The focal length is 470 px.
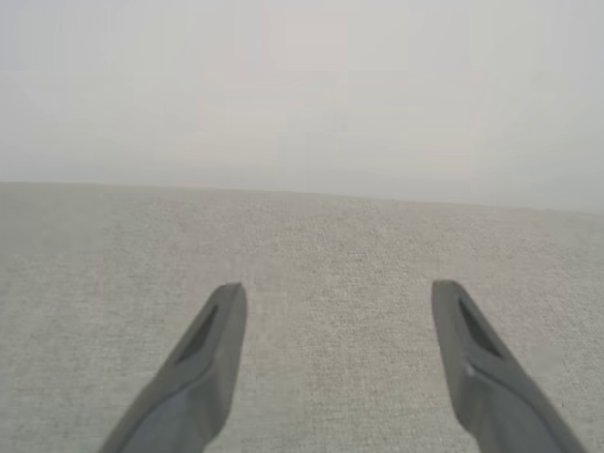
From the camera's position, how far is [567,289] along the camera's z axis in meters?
0.301

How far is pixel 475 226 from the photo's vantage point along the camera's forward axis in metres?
0.368

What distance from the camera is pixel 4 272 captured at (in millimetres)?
316

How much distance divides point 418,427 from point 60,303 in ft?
0.712

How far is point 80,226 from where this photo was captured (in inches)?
14.25

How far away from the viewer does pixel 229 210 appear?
381 millimetres

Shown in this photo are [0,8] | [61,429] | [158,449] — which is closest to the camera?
[158,449]

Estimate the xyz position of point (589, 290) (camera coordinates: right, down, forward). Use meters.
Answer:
(0.196, 0.044, 0.302)

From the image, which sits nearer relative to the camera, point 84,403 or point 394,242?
point 84,403

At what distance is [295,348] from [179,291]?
87 millimetres

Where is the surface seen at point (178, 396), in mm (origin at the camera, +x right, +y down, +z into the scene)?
(-19, 26, 74)

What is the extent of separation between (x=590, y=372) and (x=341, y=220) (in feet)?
0.650

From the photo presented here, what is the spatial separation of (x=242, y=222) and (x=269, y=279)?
2.97 inches

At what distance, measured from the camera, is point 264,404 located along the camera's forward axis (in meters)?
0.230

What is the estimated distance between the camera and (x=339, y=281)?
0.303 meters

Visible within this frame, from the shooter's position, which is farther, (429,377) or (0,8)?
(0,8)

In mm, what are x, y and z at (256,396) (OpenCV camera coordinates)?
(-22, 84, 233)

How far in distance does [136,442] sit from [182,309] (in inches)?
8.77

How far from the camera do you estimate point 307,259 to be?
32.3cm

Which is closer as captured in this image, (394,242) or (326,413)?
(326,413)

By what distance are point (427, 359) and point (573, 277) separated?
0.468 ft

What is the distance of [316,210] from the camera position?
381mm

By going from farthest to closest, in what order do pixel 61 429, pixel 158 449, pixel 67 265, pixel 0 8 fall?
pixel 0 8 > pixel 67 265 > pixel 61 429 > pixel 158 449
